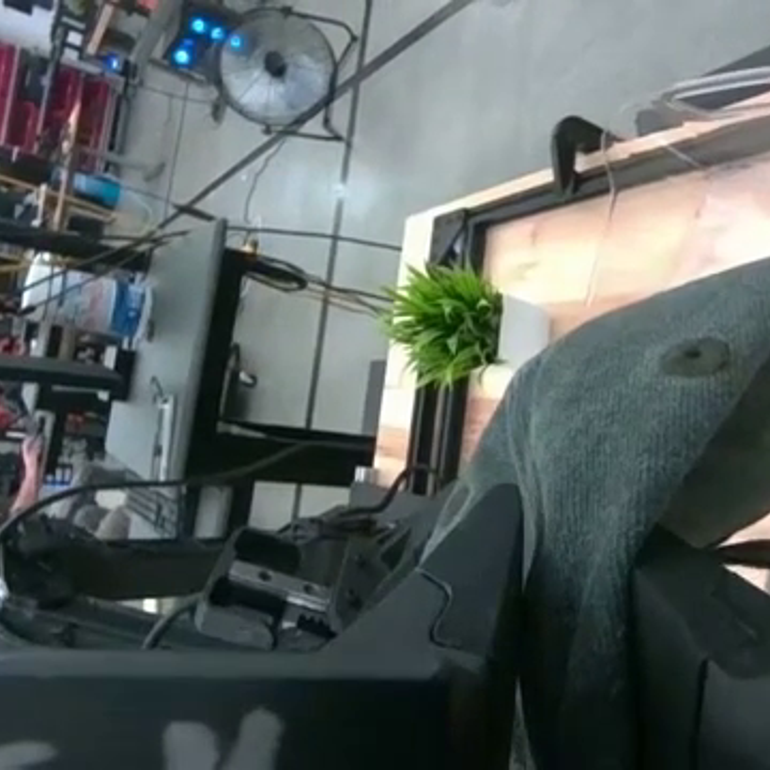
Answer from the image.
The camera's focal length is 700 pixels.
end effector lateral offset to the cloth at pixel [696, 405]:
right: 0.017 m
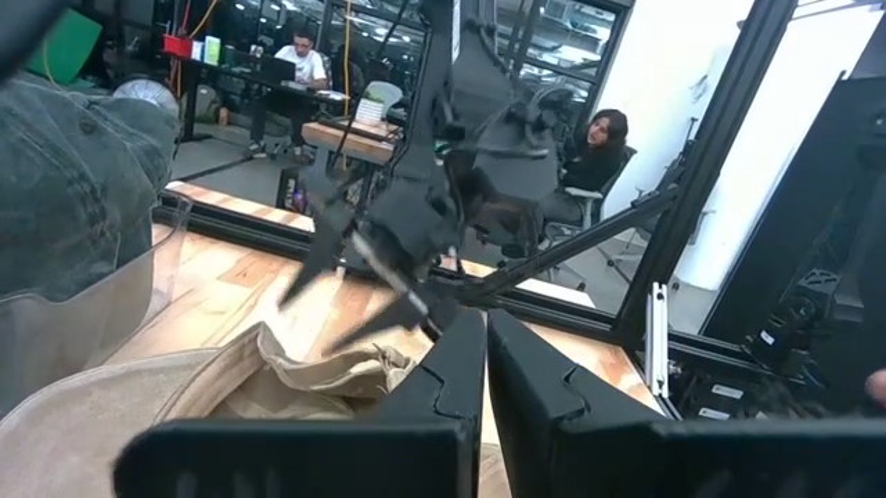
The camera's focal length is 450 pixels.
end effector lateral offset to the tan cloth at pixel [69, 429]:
left: 0.243 m
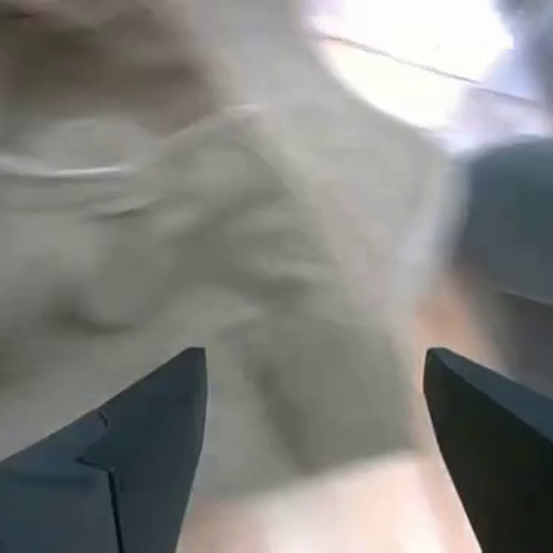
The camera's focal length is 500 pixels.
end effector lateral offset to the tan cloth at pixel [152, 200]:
left: 0.052 m
